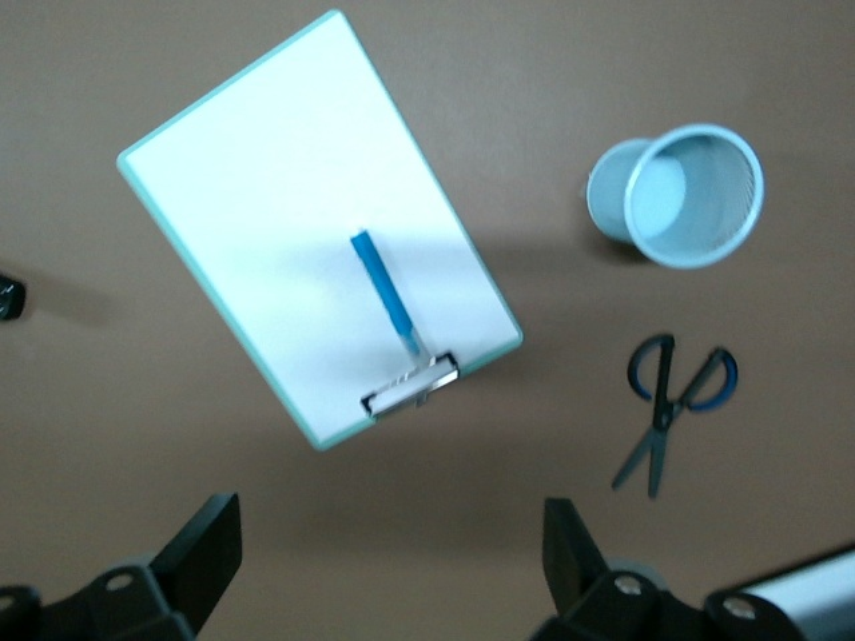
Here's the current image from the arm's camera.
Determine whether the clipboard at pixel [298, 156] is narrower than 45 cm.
yes

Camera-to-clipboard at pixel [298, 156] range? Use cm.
42.2 cm

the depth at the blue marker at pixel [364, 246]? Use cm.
42.6 cm

